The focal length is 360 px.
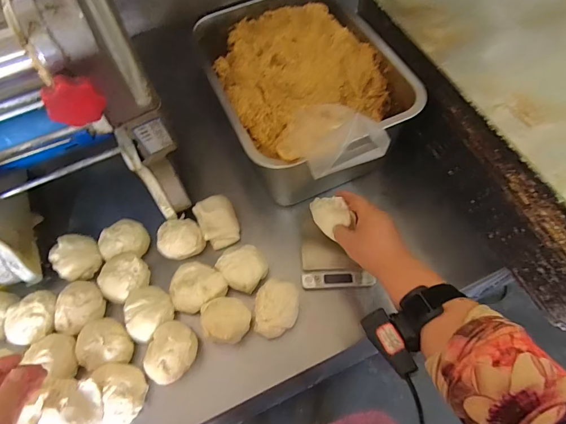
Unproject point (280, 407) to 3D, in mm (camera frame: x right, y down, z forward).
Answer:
(-9, 627, 1154)

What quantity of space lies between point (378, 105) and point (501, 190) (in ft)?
0.70

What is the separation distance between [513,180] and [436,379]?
25.5 cm

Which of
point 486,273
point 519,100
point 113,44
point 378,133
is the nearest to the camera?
point 113,44

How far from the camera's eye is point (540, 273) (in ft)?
1.47

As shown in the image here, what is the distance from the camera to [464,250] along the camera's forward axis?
0.58 metres

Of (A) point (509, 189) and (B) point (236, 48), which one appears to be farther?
(B) point (236, 48)

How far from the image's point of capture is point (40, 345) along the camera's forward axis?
482 millimetres

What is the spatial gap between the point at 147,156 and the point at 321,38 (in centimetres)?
32.6

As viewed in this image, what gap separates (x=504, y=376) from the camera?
0.28 m

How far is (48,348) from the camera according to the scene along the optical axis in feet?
1.56

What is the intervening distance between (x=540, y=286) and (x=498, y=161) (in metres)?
0.17

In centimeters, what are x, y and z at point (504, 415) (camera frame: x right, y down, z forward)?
(16.8, 15.4, 27.3)

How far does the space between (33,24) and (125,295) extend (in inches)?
13.81

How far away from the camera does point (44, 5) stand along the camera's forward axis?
0.28 meters

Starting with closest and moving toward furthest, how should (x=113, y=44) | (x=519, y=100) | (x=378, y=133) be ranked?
(x=113, y=44)
(x=378, y=133)
(x=519, y=100)

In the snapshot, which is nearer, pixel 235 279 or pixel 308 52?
pixel 235 279

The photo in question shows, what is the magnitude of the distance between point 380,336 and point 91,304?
0.38 m

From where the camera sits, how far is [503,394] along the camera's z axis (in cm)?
27.6

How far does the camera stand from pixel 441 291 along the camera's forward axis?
0.38m

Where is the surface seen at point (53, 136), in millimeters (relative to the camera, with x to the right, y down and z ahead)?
(-234, -77, 367)

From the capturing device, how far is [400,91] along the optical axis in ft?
1.74
